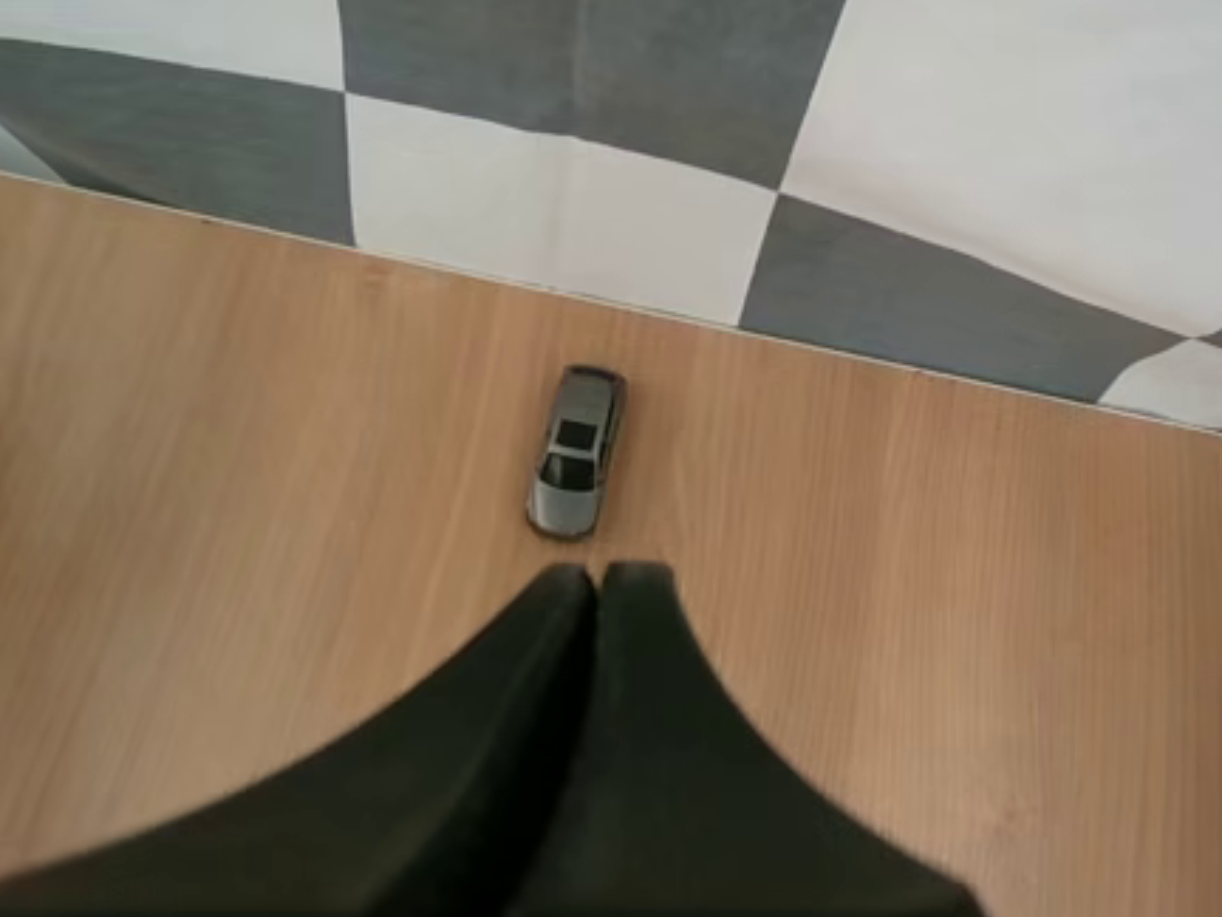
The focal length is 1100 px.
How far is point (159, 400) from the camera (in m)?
0.407
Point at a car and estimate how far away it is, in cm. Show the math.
Position in the image: (592, 394)
Edges: (555, 537), (597, 370)
Span in pixels = √((597 - 555)² + (537 - 370)²) = 172 px
Actual span ≈ 6.4 cm
Depth = focal length · actual span / span in pixels = 1100 · 6.4 / 172 = 40.9 cm
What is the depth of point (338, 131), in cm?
39.5
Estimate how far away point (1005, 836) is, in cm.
39.5
